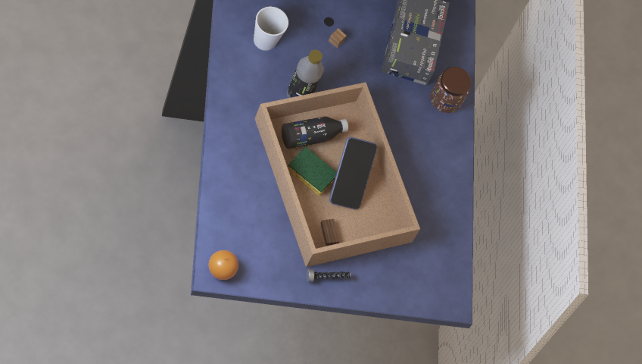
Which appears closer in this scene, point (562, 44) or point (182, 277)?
point (562, 44)

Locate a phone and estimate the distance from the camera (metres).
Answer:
(353, 173), 4.555 metres

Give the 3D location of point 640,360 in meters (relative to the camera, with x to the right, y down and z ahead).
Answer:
(0.895, 0.499, 5.625)

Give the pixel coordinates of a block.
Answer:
(329, 232)

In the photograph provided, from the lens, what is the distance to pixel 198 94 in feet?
18.09

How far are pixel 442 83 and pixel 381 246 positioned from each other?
420mm

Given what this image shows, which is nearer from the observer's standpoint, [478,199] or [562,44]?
[562,44]

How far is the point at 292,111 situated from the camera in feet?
15.20

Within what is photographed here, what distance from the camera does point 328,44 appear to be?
4755mm

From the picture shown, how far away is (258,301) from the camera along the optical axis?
4.46m

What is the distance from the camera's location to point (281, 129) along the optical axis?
462.9cm

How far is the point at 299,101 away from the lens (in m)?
4.60

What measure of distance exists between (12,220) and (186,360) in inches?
23.82

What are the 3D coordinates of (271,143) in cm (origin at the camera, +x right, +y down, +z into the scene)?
(-11.2, -8.7, 454.8)

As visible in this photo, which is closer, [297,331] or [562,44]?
[562,44]

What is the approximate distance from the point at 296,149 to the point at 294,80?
0.16 meters

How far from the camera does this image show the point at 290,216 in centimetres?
452.8

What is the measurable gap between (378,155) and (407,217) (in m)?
0.18

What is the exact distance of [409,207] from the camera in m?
4.53
